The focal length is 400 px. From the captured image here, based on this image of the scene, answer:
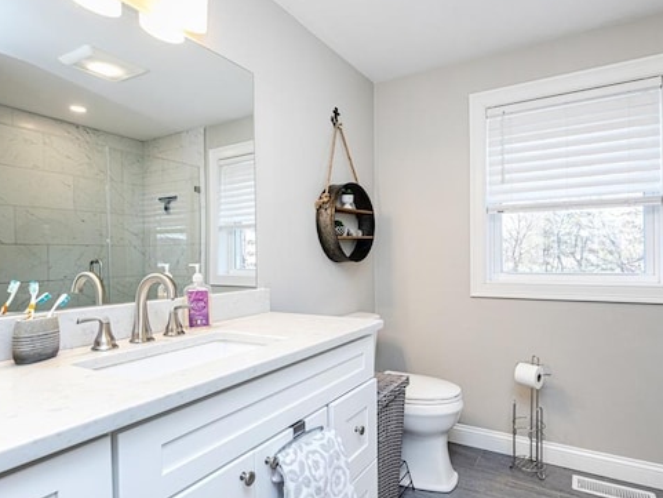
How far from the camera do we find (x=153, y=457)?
2.34 feet

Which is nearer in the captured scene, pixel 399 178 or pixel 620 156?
pixel 620 156

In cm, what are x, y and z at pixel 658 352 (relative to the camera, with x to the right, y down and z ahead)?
(163, 51, 184)

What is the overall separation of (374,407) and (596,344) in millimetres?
1358

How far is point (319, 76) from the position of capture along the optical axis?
2.23 metres

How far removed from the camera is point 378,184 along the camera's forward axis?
2.72m

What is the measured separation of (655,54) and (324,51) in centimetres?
168

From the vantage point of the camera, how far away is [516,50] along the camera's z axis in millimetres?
2248

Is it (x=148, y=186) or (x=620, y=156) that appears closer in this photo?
(x=148, y=186)

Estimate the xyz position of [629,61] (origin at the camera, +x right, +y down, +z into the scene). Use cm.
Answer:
(151, -95, 194)

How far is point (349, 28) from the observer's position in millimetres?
2124

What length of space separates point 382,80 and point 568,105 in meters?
1.17

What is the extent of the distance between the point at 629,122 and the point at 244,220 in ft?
6.52

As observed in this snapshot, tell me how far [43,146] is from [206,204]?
1.87 feet

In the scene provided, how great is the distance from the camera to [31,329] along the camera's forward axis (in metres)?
0.98

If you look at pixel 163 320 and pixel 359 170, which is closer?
pixel 163 320

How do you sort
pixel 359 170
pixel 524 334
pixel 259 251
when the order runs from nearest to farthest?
pixel 259 251 < pixel 524 334 < pixel 359 170

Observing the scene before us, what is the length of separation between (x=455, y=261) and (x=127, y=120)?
6.02 ft

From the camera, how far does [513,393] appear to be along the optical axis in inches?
85.9

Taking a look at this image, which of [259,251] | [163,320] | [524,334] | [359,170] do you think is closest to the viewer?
[163,320]

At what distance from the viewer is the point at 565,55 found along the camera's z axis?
2111 millimetres

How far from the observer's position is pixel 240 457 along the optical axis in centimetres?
88

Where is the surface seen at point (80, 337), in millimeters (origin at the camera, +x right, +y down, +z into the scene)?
(-695, 248, 1150)
